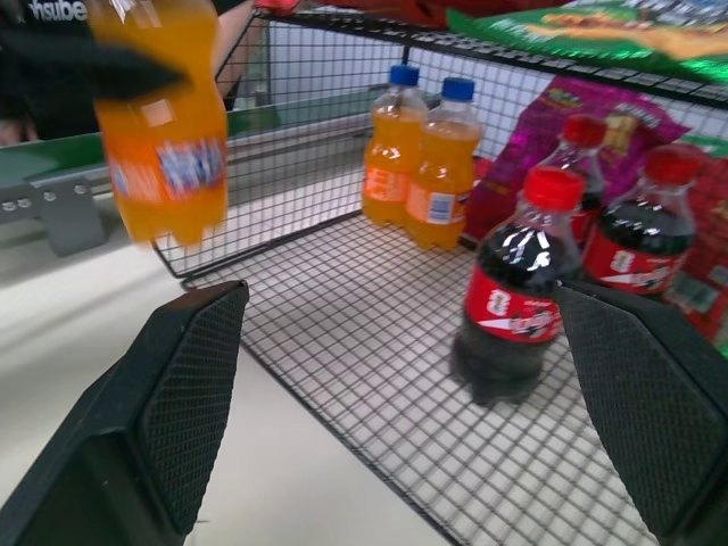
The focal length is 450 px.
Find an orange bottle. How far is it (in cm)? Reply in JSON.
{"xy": [165, 137], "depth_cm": 21.6}
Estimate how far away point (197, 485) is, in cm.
7.2
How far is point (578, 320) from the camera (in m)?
0.089
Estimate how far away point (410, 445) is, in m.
0.270
